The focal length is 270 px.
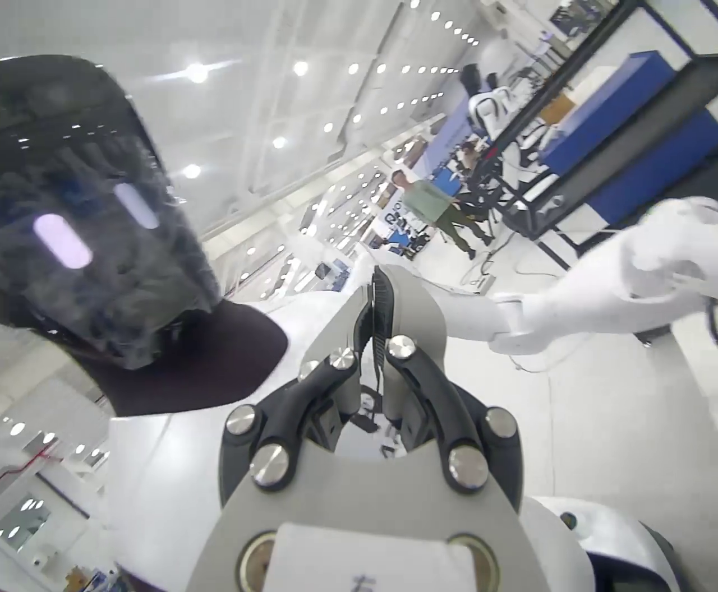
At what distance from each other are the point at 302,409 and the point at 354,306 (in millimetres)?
49

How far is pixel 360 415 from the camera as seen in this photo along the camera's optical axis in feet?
0.668

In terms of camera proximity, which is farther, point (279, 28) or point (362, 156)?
point (362, 156)

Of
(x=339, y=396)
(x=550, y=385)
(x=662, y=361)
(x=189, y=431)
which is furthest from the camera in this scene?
(x=550, y=385)

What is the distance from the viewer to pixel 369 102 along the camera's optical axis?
584.5 cm

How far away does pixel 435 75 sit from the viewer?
620.6cm

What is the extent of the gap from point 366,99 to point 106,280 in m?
6.950

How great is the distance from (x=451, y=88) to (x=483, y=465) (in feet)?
26.371

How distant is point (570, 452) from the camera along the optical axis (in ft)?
3.803

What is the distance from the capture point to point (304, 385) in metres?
0.080

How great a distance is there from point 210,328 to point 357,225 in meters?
6.252

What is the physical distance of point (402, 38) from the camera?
507.9cm

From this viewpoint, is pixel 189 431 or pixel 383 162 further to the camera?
pixel 383 162

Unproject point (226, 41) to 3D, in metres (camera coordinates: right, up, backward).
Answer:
(-1.730, 2.881, -2.919)

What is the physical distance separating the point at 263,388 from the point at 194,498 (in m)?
0.079

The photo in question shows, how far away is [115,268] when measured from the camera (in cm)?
17.4

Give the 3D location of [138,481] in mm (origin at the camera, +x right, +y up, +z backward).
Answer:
(-165, -138, -170)

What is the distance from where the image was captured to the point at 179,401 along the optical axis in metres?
0.198

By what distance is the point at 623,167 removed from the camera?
0.931m

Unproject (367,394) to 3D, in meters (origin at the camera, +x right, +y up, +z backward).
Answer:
(-0.003, -0.089, -0.217)

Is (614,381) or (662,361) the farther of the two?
(614,381)

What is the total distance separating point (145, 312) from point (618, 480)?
1483mm

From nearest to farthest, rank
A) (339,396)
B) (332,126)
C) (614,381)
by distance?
1. (339,396)
2. (614,381)
3. (332,126)
